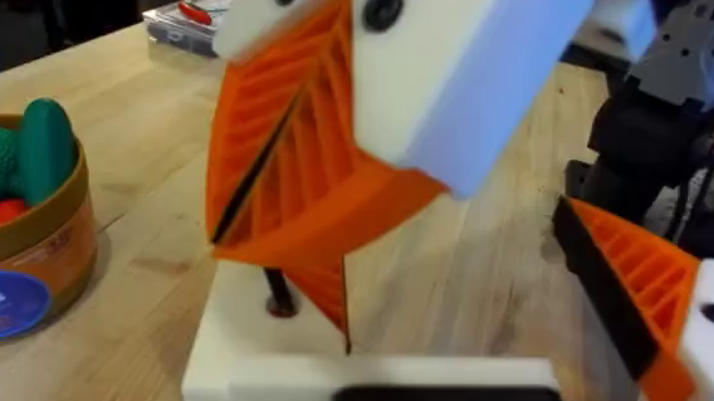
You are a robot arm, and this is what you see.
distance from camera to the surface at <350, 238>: 0.120 m.
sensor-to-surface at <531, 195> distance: 0.516 m.
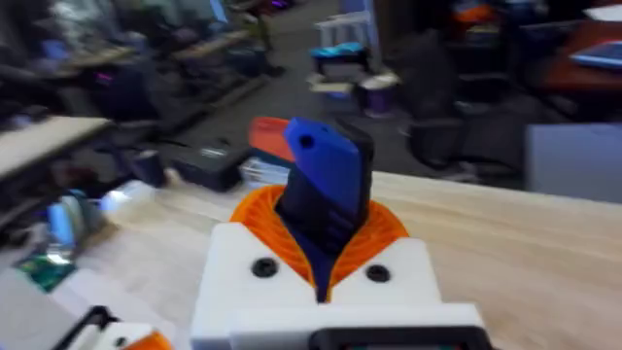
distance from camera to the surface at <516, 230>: 0.591 m.
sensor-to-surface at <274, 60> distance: 5.967 m.
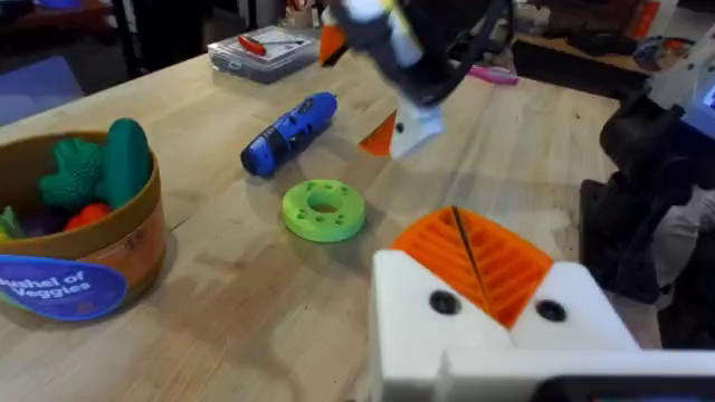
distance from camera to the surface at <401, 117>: 0.392 m.
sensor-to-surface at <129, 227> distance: 0.285 m.
